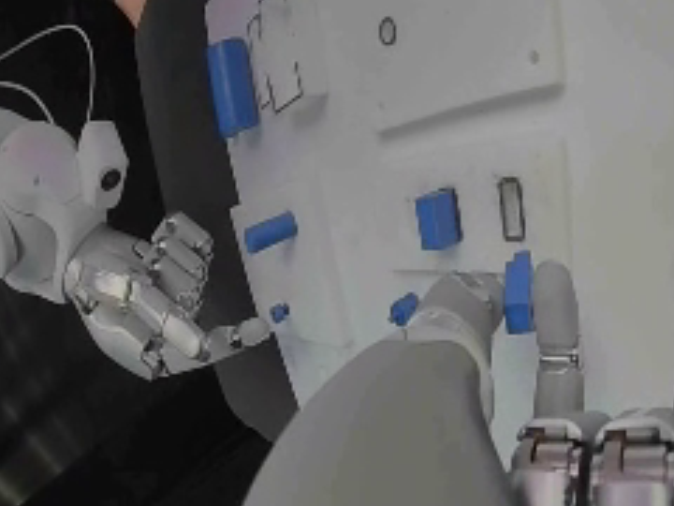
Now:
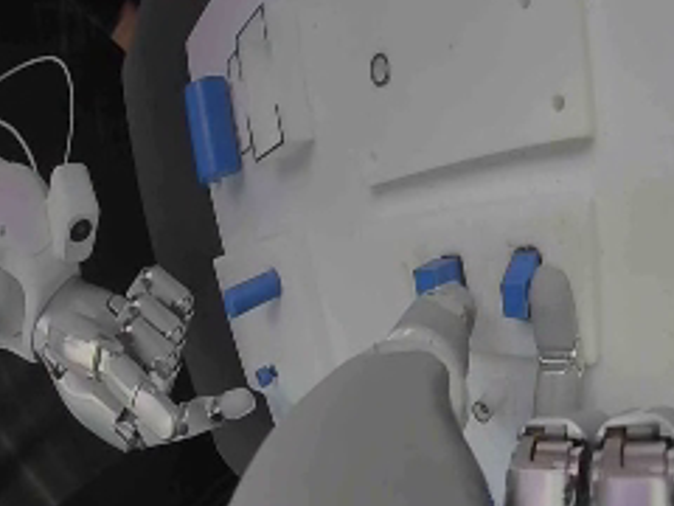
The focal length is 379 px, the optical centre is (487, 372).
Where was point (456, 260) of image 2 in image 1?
[451, 192]
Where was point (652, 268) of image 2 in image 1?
[613, 194]
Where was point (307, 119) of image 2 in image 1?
[322, 75]
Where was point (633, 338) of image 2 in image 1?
[598, 256]
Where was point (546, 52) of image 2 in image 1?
[523, 16]
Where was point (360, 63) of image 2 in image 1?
[371, 26]
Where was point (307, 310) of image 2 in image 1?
[319, 247]
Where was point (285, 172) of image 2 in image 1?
[300, 124]
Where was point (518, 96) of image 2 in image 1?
[501, 54]
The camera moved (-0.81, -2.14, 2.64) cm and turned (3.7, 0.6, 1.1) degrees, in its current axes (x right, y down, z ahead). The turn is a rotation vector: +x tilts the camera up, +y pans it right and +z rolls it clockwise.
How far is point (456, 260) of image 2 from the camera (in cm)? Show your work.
Match in image 1: (451, 192)
Lens distortion: too large to triangulate
Depth ≈ 15.1 cm
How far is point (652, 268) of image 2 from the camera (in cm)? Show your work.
Match in image 1: (613, 194)
Lens distortion: too large to triangulate
Depth ≈ 12.4 cm
